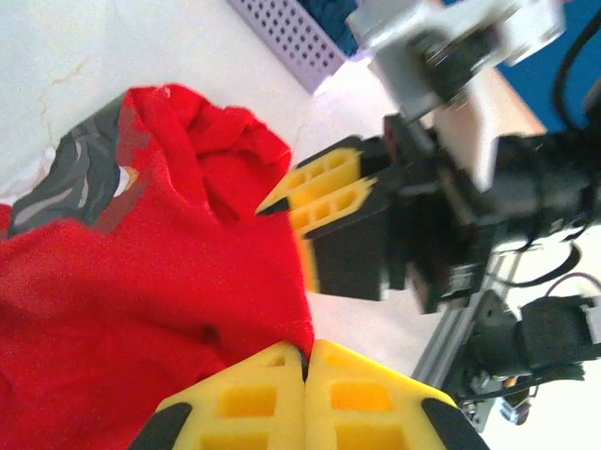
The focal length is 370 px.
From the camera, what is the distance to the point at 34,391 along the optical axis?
23.1 centimetres

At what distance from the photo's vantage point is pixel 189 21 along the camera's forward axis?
0.466 m

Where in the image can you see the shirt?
(141, 281)

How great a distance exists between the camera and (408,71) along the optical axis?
13.0 cm

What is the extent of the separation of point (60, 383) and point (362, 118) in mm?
491

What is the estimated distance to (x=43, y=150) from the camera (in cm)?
32.0

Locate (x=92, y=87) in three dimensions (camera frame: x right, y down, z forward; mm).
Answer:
(-209, -137, 366)

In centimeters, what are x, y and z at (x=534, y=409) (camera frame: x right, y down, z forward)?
(32.1, 25.4, 50.2)

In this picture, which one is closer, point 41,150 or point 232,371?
point 232,371

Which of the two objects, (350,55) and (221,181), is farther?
(350,55)

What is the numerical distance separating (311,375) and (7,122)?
14.58 inches

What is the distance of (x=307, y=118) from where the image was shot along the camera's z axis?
0.503 metres

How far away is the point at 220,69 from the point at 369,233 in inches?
15.20

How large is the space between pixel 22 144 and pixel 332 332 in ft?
1.108

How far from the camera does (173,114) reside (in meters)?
0.352

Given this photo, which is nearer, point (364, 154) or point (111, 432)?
point (364, 154)

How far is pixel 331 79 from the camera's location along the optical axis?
0.502 meters

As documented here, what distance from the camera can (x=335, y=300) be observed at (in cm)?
40.9
